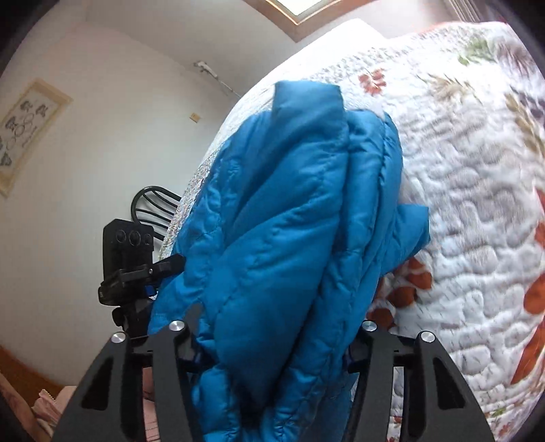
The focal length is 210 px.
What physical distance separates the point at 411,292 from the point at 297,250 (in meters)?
0.106

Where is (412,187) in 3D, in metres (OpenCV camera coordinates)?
(0.120, -0.038, 0.147)

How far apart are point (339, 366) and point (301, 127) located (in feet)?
0.331

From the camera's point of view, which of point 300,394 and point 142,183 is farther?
point 142,183

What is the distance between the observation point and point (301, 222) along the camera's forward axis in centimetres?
7.2

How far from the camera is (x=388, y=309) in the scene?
0.125m

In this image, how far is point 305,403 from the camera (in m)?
0.064

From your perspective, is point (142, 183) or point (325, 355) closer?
point (325, 355)

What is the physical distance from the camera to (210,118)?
1.717 meters

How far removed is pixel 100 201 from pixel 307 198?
1.503 m

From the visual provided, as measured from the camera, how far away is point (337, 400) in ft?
0.254

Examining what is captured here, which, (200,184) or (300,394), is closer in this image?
(300,394)

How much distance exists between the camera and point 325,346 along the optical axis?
0.223 feet

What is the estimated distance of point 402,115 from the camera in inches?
7.15

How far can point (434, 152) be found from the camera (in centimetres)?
13.8

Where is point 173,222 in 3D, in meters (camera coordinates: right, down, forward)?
(-0.413, -0.039, 0.812)

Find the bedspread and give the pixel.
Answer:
[460,204]
